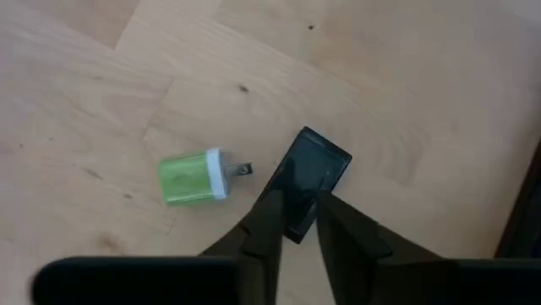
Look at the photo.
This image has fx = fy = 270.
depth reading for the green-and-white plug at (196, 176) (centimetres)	14.9
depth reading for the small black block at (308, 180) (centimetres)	16.5
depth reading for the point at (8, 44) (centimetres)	18.2
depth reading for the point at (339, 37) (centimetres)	19.2
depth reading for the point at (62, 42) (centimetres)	18.4
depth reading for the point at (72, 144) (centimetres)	17.7
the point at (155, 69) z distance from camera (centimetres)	18.4
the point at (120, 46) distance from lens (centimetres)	18.5
